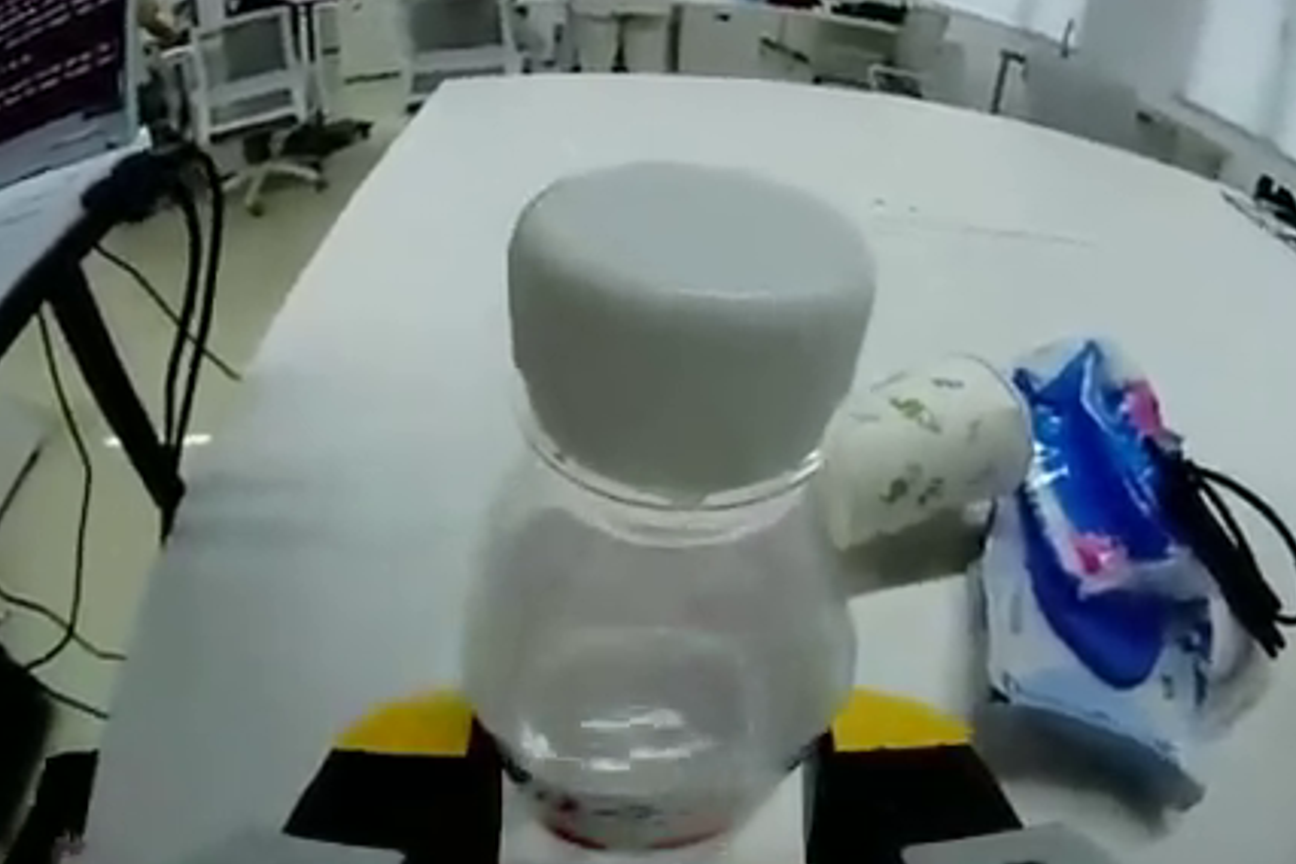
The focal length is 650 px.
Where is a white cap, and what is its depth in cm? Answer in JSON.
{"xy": [695, 317], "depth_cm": 4.6}
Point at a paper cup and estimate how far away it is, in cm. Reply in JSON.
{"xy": [929, 442], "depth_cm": 21.5}
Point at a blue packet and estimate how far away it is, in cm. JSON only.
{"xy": [1102, 570], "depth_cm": 20.9}
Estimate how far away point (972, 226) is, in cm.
53.0
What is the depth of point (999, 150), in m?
0.79
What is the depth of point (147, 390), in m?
1.48
